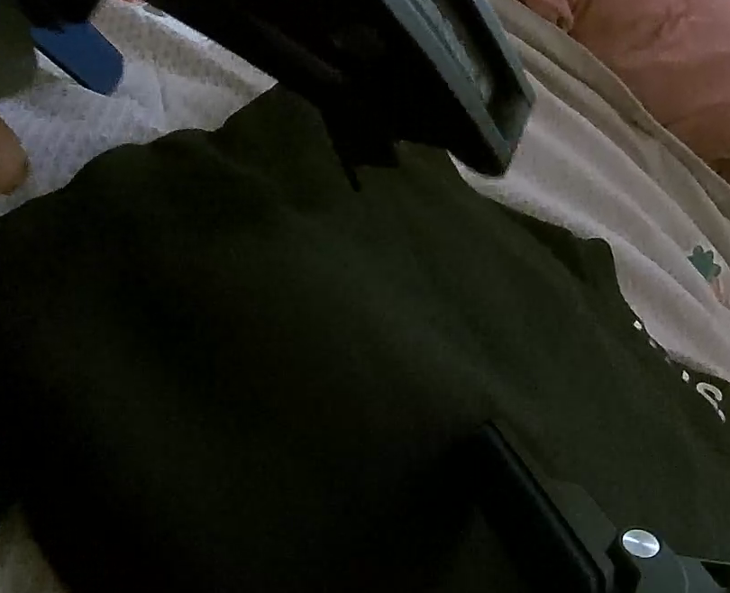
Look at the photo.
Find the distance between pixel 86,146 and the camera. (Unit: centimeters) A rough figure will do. About 15 cm.
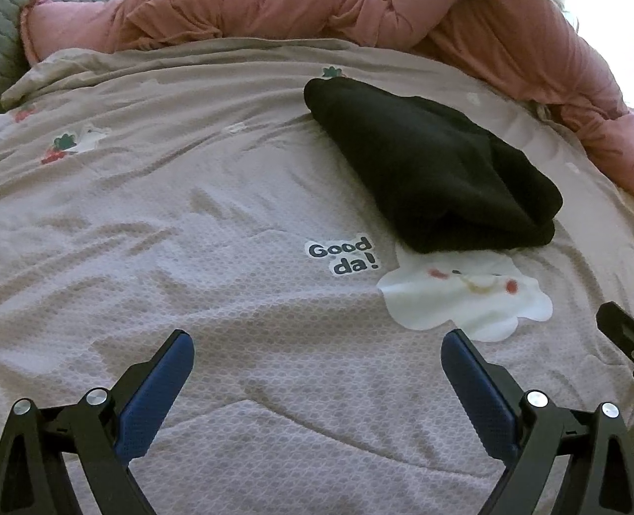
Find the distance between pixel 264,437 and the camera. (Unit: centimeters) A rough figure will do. About 12 cm.
